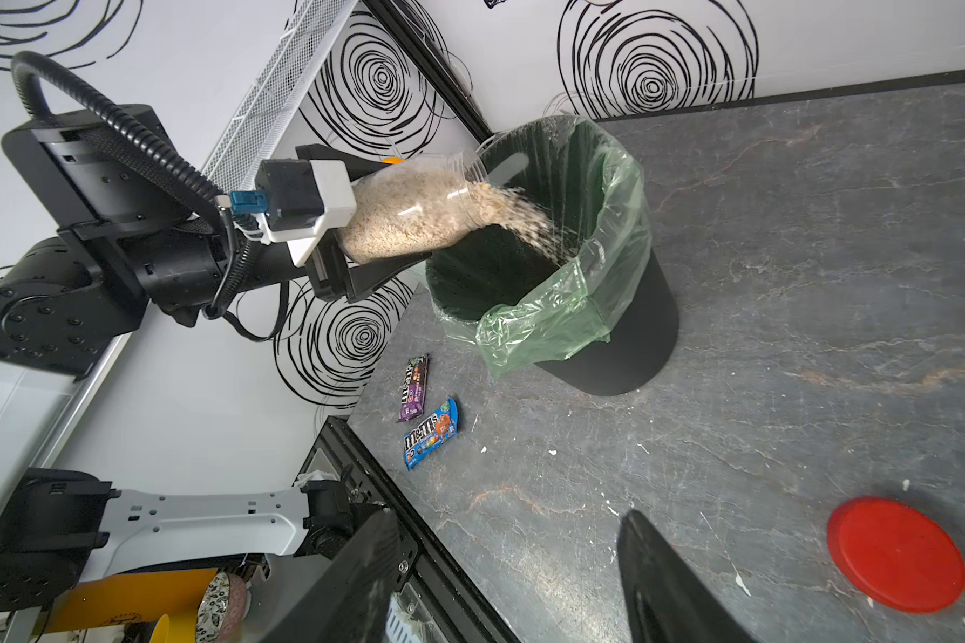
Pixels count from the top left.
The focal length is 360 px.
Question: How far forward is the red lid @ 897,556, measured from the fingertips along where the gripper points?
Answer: 103 millimetres.

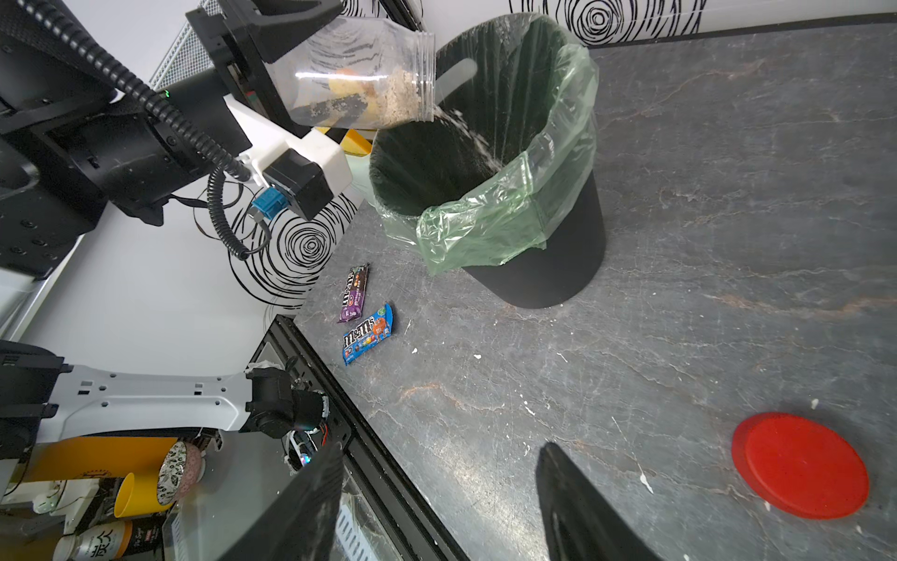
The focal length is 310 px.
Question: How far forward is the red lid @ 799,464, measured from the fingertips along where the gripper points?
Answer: 96 millimetres.

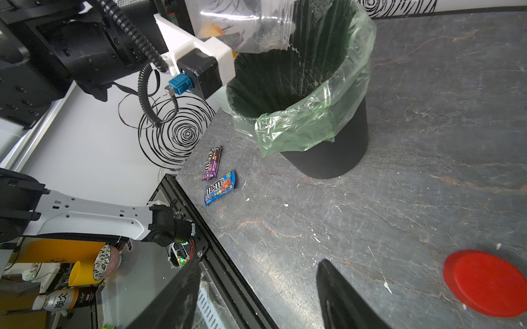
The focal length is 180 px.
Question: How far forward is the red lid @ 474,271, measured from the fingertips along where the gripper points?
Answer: 93 millimetres.

